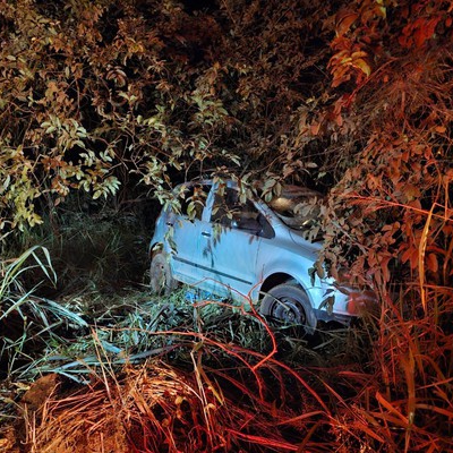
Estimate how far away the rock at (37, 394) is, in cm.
302.0
